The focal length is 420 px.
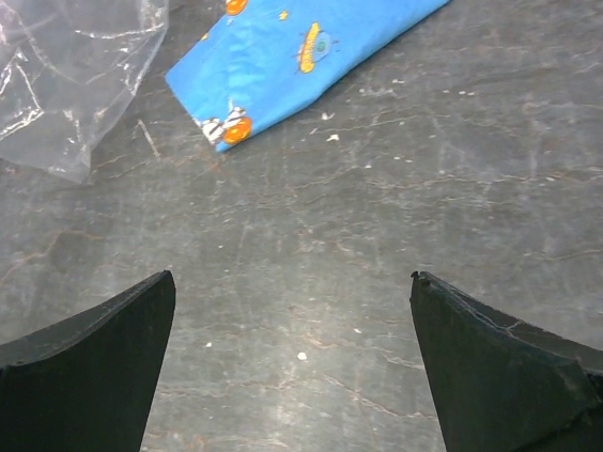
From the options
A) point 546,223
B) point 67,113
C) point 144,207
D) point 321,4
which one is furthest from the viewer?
point 67,113

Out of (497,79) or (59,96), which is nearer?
(497,79)

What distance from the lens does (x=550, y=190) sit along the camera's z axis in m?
0.318

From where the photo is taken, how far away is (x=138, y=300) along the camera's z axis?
0.115 metres

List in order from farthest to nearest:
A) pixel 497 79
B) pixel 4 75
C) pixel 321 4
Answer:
pixel 4 75 → pixel 321 4 → pixel 497 79

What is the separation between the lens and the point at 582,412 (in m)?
0.061

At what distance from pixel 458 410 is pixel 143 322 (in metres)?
0.089

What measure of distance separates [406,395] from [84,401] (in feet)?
0.949

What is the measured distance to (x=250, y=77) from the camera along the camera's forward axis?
1.448 feet

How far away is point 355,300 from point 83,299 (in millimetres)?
324

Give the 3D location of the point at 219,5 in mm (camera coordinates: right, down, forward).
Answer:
(-97, -260, 490)

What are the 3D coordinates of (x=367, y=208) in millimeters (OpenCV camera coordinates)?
(58, -15, 370)

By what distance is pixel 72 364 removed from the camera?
0.081 metres

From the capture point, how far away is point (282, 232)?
0.397m

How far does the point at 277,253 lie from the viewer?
1.295 ft

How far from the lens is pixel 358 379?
343 millimetres

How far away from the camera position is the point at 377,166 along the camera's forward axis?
37.4cm

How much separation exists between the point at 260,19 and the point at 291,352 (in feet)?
1.148

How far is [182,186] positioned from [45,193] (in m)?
0.225

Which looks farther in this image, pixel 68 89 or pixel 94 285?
pixel 68 89

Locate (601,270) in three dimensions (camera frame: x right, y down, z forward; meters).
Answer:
(0.212, 0.032, 0.295)

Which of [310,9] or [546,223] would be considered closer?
[546,223]

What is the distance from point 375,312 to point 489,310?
249 millimetres
